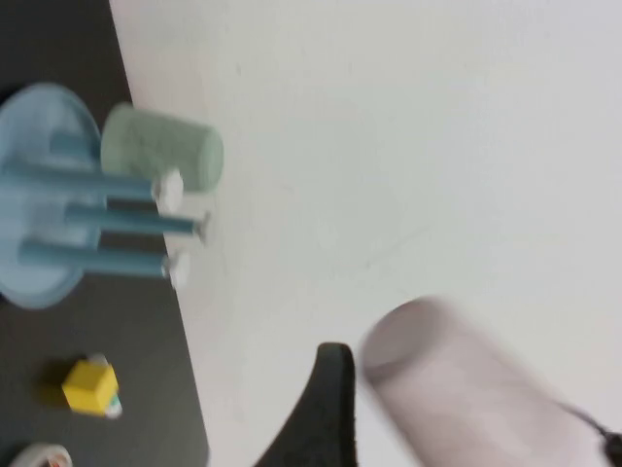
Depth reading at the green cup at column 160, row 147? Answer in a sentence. That's 525 mm.
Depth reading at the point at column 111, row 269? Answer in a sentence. That's 539 mm.
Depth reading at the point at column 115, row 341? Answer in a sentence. That's 753 mm.
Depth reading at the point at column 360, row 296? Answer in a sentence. That's 817 mm.
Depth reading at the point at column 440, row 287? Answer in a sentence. That's 773 mm.
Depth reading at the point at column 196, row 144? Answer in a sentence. That's 526 mm.
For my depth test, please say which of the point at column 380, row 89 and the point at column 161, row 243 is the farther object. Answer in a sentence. I think the point at column 161, row 243.
